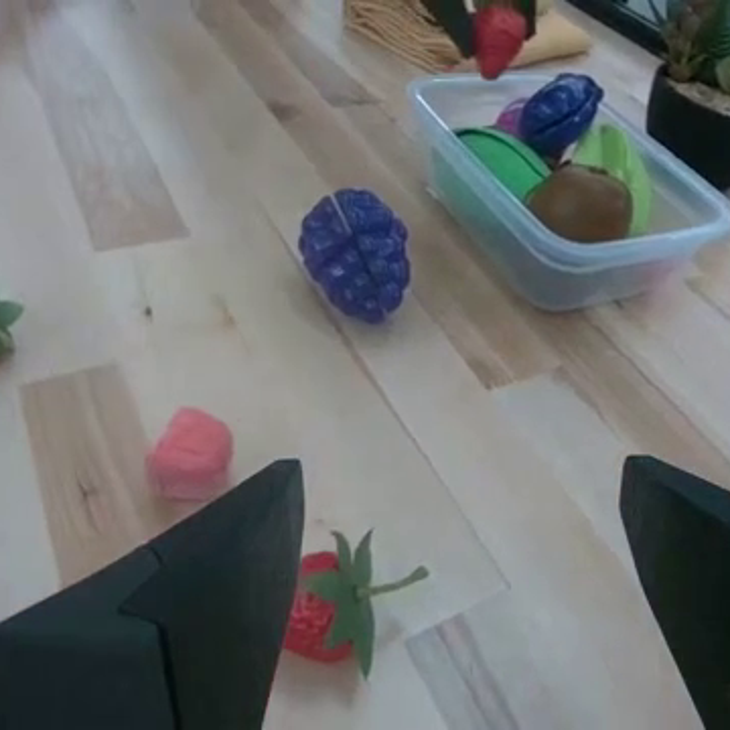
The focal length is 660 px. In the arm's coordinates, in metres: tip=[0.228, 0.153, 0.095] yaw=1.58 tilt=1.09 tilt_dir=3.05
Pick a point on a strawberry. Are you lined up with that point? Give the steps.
Strawberry: at (329, 625)
Spot straight below the gripper: (366, 692)
Gap right in the picture ≈ -0.014 m
Gap up in the picture ≈ 0.011 m
Picture right, in the arm's axes = (cos(yaw), sin(yaw)) = (cos(1.58), sin(1.58)) = (-0.009, 1.000)
Picture up, in the arm's axes = (-sin(yaw), cos(yaw)) = (-1.000, -0.009)
Move = gap right × picture right + gap up × picture up = -0.014 × (-0.009, 1.000) + 0.011 × (-1.000, -0.009) = (-0.011, -0.014) m
Goal = tip + move = (0.228, 0.153) + (-0.011, -0.014) = (0.217, 0.139) m
Length of the move = √((-0.011)² + (-0.014)²) = 0.018 m
Lined up (within 0.02 m)? 0.018 < 0.02, so yes
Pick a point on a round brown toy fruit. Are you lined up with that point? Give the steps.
Round brown toy fruit: at (582, 201)
Spot straight below the gripper: (366, 692)
Gap right in the picture ≈ 0.085 m
Gap up in the picture ≈ 0.197 m
Picture right, in the arm's axes = (cos(yaw), sin(yaw)) = (cos(1.58), sin(1.58)) = (-0.009, 1.000)
Picture up, in the arm's axes = (-sin(yaw), cos(yaw)) = (-1.000, -0.009)
Move = gap right × picture right + gap up × picture up = 0.085 × (-0.009, 1.000) + 0.197 × (-1.000, -0.009) = (-0.198, 0.083) m
Goal = tip + move = (0.228, 0.153) + (-0.198, 0.083) = (0.030, 0.236) m
Length of the move = √((-0.198)² + 0.083²) = 0.215 m
Lined up (within 0.02 m)? 0.215 ≥ 0.02, so no
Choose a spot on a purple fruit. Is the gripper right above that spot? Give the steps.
Purple fruit: at (351, 230)
Spot straight below the gripper: (366, 692)
Gap right in the picture ≈ -0.017 m
Gap up in the picture ≈ 0.179 m
Picture right, in the arm's axes = (cos(yaw), sin(yaw)) = (cos(1.58), sin(1.58)) = (-0.009, 1.000)
Picture up, in the arm's axes = (-sin(yaw), cos(yaw)) = (-1.000, -0.009)
Move = gap right × picture right + gap up × picture up = -0.017 × (-0.009, 1.000) + 0.179 × (-1.000, -0.009) = (-0.179, -0.019) m
Goal = tip + move = (0.228, 0.153) + (-0.179, -0.019) = (0.049, 0.134) m
Length of the move = √((-0.179)² + (-0.019)²) = 0.180 m
Lined up (within 0.02 m)? 0.180 ≥ 0.02, so no
